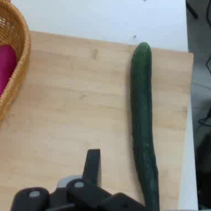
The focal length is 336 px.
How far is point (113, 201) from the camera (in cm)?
11.7
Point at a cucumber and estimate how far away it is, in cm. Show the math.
Location: (142, 126)
Endpoints: (131, 128), (152, 127)
Span in pixels = √((152 − 131)² + (128 − 127)²) = 21 px
Physical span ≈ 3.4 cm
Distance from the camera = focal length × physical span ÷ span in pixels = 336 × 3.4 ÷ 21 = 54.4 cm
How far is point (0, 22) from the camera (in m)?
0.658
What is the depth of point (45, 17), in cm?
71.3
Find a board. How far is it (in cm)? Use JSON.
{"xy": [69, 131], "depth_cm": 58.5}
